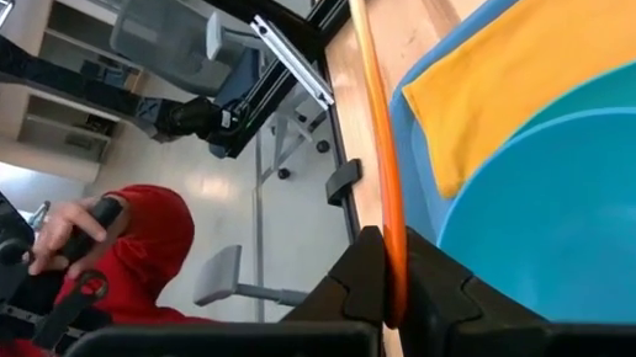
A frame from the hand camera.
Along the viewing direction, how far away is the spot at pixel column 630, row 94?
0.205 m
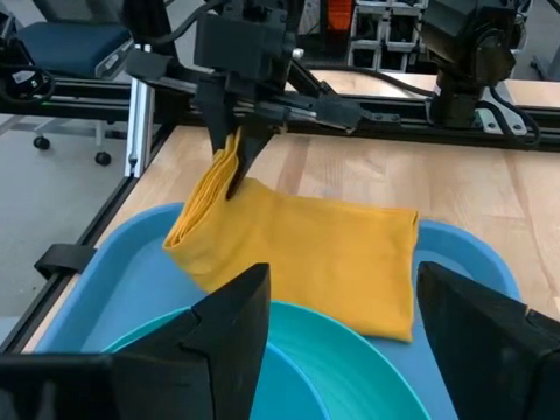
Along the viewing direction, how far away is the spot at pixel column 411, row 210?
0.353 m
